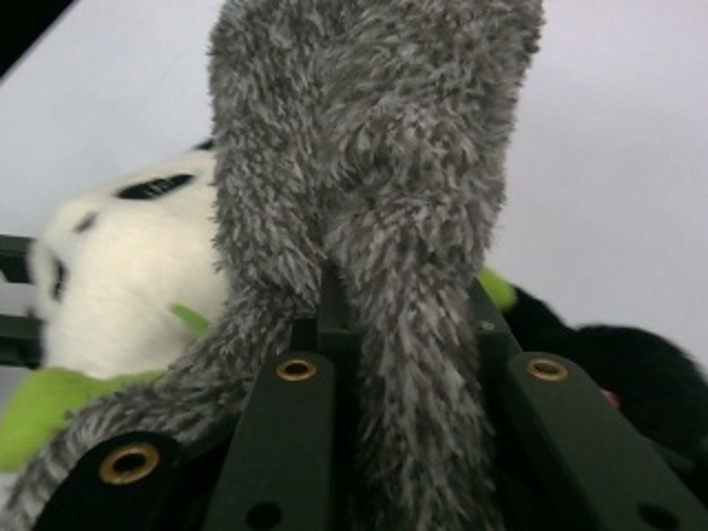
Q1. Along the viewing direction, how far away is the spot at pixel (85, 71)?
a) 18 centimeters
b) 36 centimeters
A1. b

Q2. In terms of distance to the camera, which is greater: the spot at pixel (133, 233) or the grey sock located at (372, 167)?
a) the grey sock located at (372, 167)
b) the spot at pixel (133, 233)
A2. b

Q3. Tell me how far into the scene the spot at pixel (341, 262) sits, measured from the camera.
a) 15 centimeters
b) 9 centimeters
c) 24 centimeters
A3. b

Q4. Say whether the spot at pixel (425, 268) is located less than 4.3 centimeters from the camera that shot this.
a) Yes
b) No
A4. b

